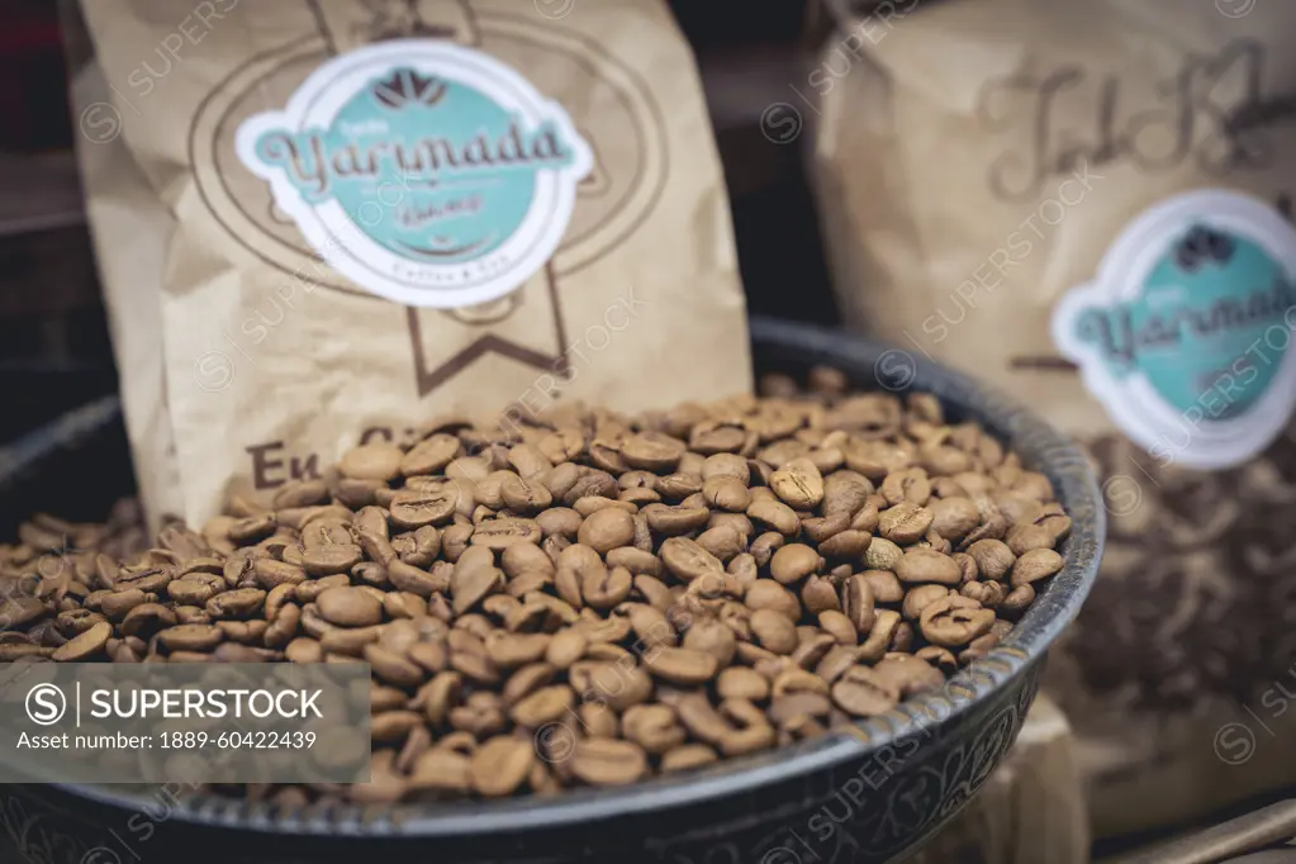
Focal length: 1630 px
The real width of the round logo sticker at pixel (x=423, y=171) is roughly 2.6 inches.
The camera is separated from the round logo sticker at pixel (x=423, y=171) by 12.4 inches.
